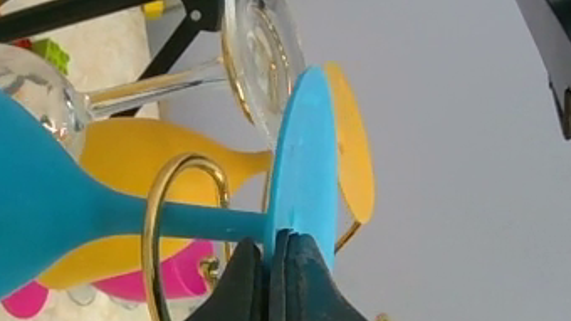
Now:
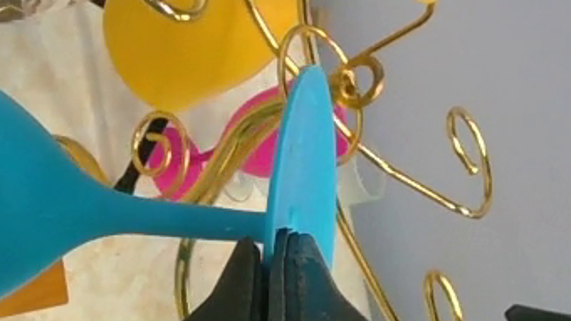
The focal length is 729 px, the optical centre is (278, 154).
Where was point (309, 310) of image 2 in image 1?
on the gripper
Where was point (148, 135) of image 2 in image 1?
hidden
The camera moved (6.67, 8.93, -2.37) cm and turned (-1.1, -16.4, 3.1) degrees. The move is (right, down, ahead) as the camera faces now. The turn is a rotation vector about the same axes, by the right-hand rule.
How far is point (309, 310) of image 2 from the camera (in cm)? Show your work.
Match in image 1: it moves with the camera, so can't triangulate
Depth by eye ≈ 10.0 cm
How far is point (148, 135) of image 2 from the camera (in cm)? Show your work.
Match in image 1: hidden, so can't triangulate
Depth by eye ≈ 57.8 cm
